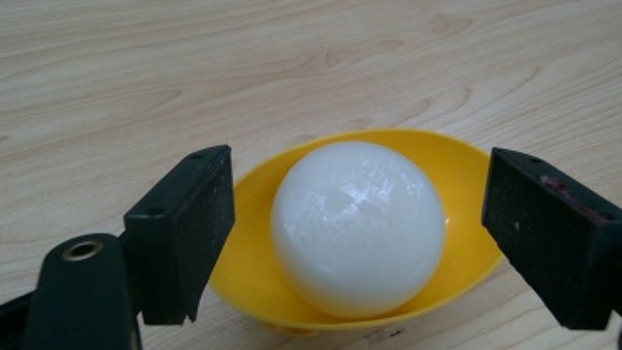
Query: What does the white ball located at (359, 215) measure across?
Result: My estimate is 6 cm.
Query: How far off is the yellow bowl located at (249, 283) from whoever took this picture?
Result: The yellow bowl located at (249, 283) sits about 14 cm away.
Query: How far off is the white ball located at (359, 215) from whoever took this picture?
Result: Somewhere near 13 cm.
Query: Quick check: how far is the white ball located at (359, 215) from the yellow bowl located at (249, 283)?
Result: The distance is about 5 cm.
